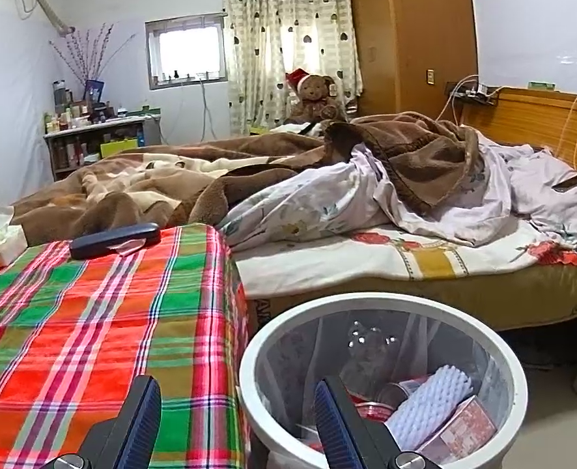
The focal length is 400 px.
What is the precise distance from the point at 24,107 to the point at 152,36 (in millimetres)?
1075

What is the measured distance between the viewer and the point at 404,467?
0.244 ft

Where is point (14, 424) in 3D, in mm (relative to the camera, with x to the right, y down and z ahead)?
(-211, 143, 231)

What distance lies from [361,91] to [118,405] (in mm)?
2739

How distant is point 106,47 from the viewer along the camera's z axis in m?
2.497

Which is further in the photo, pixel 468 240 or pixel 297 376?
pixel 468 240

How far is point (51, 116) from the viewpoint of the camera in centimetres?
226.6

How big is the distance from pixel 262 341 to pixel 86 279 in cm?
29.2

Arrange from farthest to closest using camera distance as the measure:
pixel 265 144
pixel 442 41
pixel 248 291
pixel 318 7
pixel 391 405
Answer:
1. pixel 318 7
2. pixel 442 41
3. pixel 265 144
4. pixel 248 291
5. pixel 391 405

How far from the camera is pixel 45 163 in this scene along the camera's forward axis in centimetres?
224.0

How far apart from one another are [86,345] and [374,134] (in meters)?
0.946

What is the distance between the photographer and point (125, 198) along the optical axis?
0.807 meters

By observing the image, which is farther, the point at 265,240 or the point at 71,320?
the point at 265,240

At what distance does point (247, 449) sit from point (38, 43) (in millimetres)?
2838

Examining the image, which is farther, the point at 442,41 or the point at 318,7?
the point at 318,7

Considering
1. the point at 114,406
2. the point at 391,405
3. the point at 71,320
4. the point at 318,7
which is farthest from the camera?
the point at 318,7

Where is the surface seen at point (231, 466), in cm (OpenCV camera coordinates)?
(-3.2, 14.3, 21.7)

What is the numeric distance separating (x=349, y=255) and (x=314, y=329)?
0.433 meters

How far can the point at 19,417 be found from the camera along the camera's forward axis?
23.9cm

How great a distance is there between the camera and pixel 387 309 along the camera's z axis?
0.405 metres

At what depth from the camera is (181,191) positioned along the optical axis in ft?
3.333

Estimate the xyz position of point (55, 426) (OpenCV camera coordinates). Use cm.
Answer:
(-17.1, 14.1, 23.6)

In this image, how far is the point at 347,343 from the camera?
40.6cm
